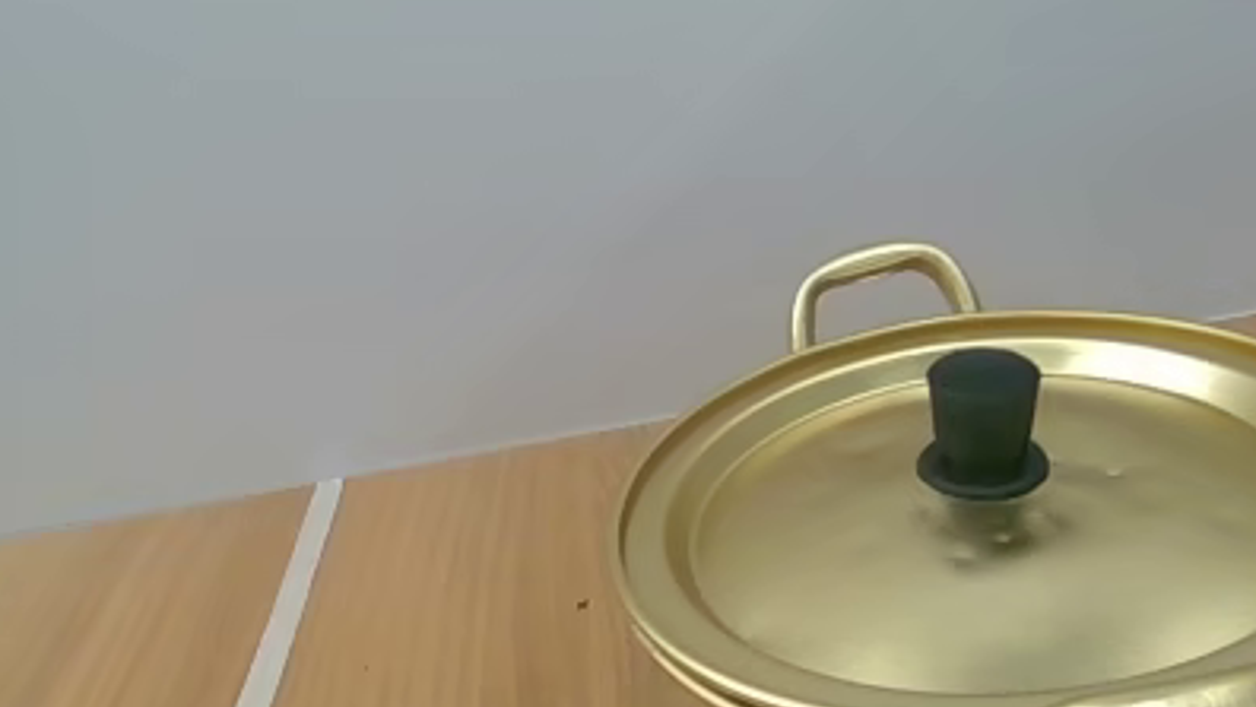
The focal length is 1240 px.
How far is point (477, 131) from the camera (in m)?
0.427
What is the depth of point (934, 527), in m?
0.259
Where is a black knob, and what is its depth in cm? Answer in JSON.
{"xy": [984, 454], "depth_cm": 26.1}
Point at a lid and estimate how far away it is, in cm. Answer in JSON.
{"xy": [934, 531], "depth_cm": 25.8}
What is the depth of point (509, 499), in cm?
46.4
